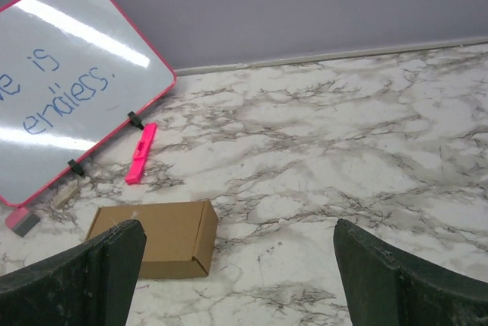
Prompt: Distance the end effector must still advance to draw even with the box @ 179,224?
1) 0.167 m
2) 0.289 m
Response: 1

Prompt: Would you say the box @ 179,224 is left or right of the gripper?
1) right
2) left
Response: 2

